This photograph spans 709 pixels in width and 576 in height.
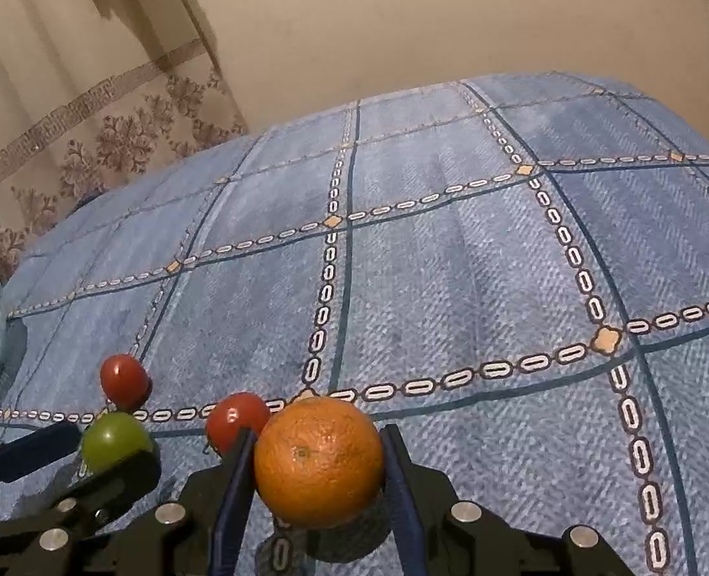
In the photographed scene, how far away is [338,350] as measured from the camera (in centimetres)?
17.8

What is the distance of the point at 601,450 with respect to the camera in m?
0.11

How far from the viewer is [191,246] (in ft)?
0.96

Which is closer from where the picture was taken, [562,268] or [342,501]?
[342,501]

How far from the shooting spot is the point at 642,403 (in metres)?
0.11

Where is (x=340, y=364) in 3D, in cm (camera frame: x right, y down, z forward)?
(-0.6, 3.3, 17.2)

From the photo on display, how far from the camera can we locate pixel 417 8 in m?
0.84

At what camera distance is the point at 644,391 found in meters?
0.11

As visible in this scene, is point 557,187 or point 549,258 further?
point 557,187

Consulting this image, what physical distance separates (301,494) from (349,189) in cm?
22.5

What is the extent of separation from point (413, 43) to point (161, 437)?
1058mm

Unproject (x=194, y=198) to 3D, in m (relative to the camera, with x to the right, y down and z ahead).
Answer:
(-0.152, -0.090, 0.361)

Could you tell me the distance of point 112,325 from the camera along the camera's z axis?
0.822 ft

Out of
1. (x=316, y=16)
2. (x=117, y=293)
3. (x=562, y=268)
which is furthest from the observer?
(x=316, y=16)

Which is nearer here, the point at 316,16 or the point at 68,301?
the point at 68,301

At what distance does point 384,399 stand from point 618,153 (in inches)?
9.05

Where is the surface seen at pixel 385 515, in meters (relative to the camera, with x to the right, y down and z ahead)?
(0.012, 0.075, 0.118)

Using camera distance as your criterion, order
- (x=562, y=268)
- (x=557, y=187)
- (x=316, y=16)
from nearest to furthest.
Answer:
(x=562, y=268) → (x=557, y=187) → (x=316, y=16)

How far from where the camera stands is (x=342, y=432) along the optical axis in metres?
0.10

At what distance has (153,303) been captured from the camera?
25.5cm

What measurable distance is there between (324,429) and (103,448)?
0.11 m

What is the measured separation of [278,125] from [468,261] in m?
0.39

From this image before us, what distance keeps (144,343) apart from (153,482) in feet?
0.38
